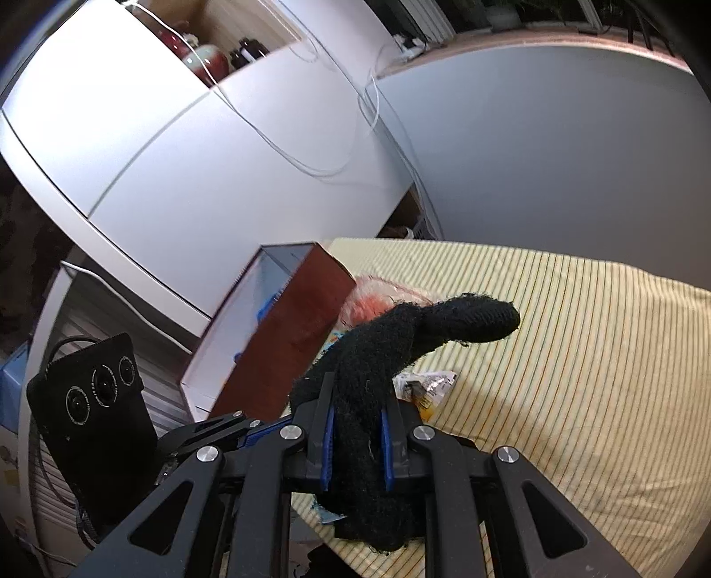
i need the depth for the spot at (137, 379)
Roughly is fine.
~15 cm
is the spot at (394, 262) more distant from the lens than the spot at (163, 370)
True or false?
False
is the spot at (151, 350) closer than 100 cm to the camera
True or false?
True
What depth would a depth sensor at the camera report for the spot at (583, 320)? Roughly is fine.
~20 cm
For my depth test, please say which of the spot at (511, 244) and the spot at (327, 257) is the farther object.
The spot at (511, 244)
